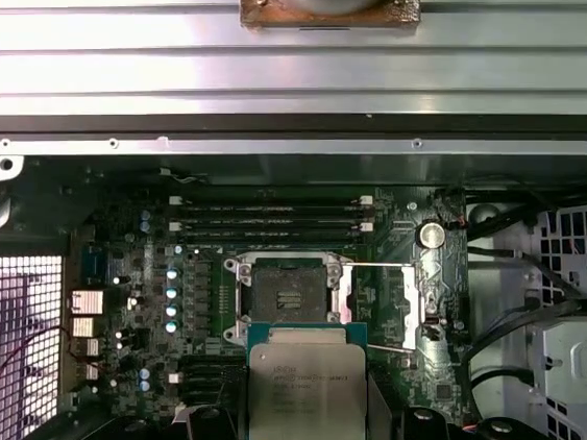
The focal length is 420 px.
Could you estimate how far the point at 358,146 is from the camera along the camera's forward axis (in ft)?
0.61

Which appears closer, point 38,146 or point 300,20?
point 38,146

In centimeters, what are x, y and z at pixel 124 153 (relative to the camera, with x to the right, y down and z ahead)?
(-7.6, -3.0, 18.5)

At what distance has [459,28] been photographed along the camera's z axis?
0.37 metres

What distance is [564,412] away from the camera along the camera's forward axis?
1.020ft

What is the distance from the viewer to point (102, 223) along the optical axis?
1.081ft

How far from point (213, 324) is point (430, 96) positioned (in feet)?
0.87

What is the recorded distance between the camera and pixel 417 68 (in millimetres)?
364

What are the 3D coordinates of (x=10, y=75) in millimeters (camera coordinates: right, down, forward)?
(-250, -128, 356)

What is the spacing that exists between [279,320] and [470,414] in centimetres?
16.6

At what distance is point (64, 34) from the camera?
0.36 m

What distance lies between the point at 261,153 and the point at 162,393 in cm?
22.9

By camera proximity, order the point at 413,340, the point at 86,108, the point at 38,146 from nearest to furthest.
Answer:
the point at 38,146 → the point at 413,340 → the point at 86,108

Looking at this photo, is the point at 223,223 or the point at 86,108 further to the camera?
the point at 86,108

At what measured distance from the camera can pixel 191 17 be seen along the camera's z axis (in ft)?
1.20

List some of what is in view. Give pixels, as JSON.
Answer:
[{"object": "cpu cover", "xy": [410, 301]}]

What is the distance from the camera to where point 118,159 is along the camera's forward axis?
19.5 cm

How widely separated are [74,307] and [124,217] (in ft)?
0.26
